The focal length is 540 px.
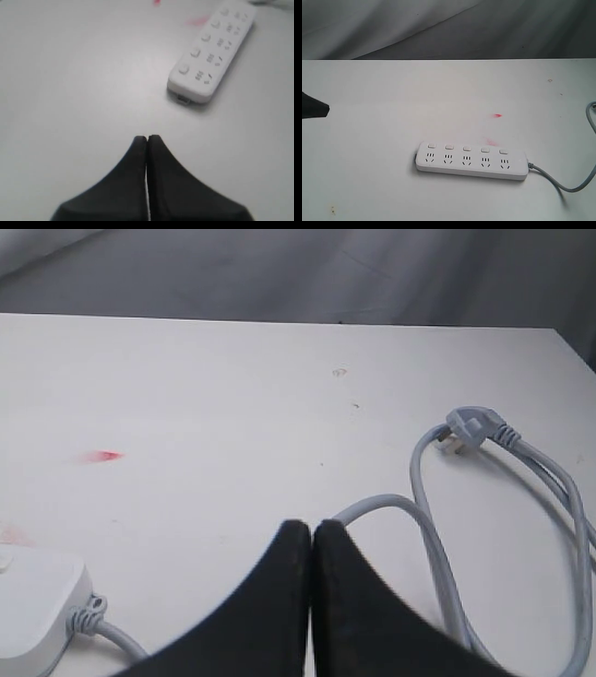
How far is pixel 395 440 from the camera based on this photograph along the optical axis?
47.2cm

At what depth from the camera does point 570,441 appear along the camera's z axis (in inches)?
18.78

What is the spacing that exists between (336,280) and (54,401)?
22.25 inches

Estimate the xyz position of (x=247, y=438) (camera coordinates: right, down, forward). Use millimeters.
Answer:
(-44, -13, 469)

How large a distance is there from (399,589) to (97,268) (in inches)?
31.34

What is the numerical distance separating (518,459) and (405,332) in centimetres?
29.2

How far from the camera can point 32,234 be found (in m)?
0.868

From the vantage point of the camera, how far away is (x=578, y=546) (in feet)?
1.187

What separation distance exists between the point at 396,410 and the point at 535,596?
22.6 cm

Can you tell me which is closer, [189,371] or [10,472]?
[10,472]

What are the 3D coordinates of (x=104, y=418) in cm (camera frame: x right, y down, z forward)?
(-17.4, -3.1, 48.8)

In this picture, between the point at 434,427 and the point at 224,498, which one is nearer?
the point at 224,498

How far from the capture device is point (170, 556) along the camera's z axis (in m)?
0.355

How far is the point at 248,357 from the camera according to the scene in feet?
1.964

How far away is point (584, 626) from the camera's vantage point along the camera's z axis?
317 millimetres

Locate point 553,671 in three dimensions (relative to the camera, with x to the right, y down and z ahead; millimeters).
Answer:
(139, 118, 296)

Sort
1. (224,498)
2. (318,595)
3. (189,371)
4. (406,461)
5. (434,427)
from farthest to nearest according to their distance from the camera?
(189,371), (434,427), (406,461), (224,498), (318,595)

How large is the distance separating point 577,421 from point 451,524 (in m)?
0.210

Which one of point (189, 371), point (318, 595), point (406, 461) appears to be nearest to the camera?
point (318, 595)

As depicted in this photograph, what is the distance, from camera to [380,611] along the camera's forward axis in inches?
3.10

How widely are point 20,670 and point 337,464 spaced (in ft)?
0.845

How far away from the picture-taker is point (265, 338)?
64.1 centimetres
